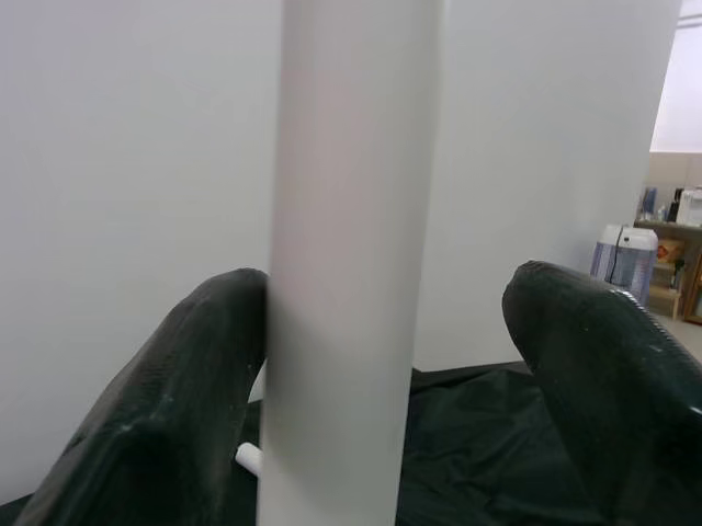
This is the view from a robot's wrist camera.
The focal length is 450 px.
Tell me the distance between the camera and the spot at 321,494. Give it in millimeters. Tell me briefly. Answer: Estimated at 91 millimeters.
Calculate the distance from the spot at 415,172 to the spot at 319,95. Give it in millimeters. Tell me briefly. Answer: Around 23 millimeters, point to point.
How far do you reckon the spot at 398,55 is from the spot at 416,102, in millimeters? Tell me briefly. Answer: Estimated: 9 millimeters.
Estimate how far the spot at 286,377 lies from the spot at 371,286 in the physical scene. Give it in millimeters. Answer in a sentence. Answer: They're about 25 millimeters apart.
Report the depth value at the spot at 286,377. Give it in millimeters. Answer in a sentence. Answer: The spot at 286,377 sits about 89 millimeters away.
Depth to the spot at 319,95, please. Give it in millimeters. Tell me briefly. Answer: Depth: 82 millimeters.
